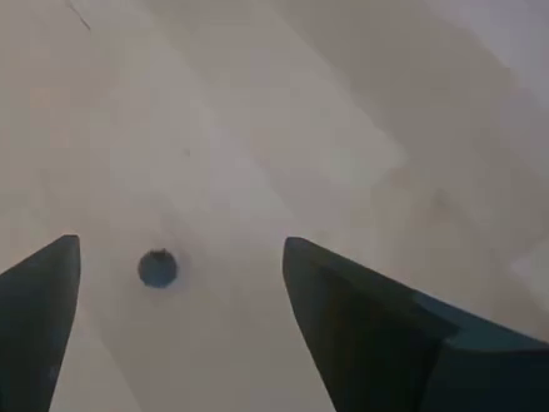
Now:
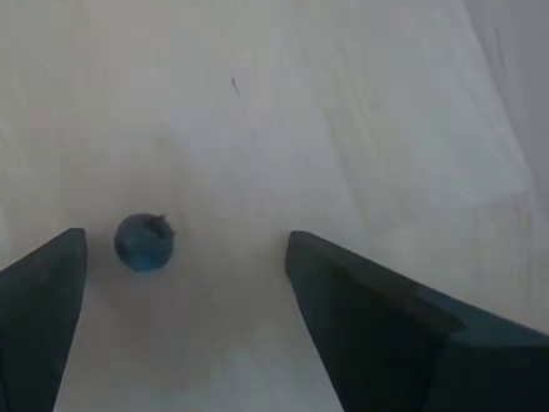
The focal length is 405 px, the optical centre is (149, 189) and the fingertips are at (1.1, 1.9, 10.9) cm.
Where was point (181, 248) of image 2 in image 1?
[185, 267]
